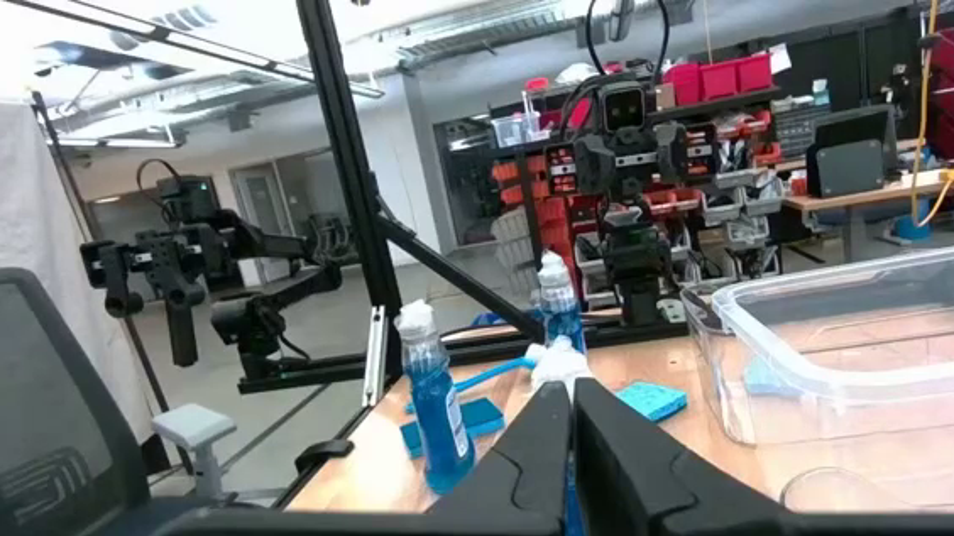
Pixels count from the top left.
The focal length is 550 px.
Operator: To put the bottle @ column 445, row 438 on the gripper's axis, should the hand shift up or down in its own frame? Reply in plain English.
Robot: For pointing at the bottle @ column 445, row 438, the required vertical shift in the gripper frame is down.
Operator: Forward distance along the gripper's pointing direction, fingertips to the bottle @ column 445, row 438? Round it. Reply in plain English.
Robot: To be level with the bottle @ column 445, row 438, the gripper must still advance 31 centimeters.
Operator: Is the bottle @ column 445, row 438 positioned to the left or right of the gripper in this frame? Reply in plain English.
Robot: With the gripper as reference, the bottle @ column 445, row 438 sits to the left.
